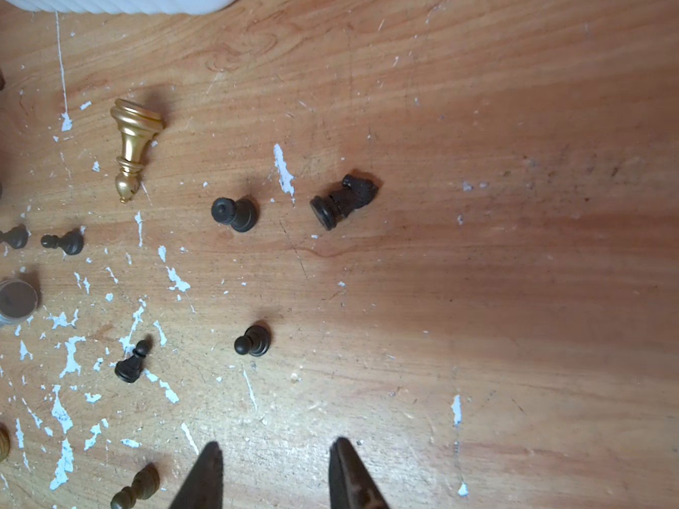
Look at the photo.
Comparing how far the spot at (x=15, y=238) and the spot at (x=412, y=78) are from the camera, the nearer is the spot at (x=412, y=78).
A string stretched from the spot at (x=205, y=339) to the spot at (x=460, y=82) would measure 18.3 cm.
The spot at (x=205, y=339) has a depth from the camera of 19.4 cm.
